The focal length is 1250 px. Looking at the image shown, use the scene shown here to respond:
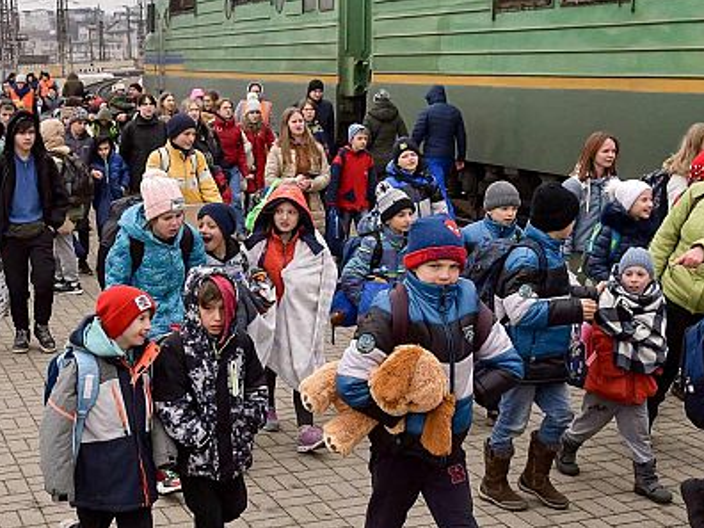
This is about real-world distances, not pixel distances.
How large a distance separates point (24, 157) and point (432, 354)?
547 centimetres

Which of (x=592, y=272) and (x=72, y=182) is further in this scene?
(x=72, y=182)

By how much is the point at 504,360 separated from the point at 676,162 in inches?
144

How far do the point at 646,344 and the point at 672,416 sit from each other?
188 cm

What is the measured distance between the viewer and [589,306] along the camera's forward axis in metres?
5.34

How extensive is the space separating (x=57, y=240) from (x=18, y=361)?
108 inches

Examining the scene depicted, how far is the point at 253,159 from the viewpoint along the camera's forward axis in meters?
13.2

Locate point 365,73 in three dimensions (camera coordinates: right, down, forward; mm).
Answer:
(192, -2744, 18123)

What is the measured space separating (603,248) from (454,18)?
722cm

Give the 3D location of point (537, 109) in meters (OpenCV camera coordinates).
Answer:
(1.82, -1.51, 12.28)

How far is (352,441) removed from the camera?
442 cm

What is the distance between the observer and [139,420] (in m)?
4.73

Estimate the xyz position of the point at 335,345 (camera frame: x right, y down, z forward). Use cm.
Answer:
(-12, 60, 924)

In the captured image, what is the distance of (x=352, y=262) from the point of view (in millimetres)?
6926

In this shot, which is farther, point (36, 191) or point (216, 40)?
point (216, 40)

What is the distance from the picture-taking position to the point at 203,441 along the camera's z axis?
4785 mm

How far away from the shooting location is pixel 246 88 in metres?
22.2

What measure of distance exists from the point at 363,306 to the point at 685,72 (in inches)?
176

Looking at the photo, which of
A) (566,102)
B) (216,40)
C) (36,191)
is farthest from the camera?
(216,40)

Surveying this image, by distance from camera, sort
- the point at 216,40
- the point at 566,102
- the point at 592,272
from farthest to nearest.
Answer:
the point at 216,40 > the point at 566,102 > the point at 592,272

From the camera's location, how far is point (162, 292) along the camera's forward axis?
21.4 feet

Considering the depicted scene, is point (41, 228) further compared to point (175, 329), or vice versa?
point (41, 228)

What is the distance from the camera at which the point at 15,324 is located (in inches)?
374
